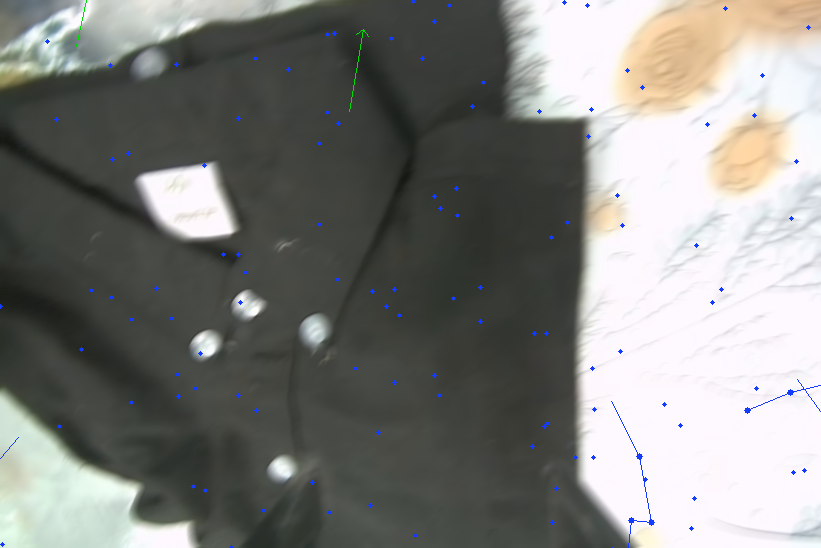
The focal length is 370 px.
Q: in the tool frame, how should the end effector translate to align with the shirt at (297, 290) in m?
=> That's 0.057 m left and 0.015 m up.
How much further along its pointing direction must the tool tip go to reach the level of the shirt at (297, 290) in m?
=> Looks like 0.073 m.
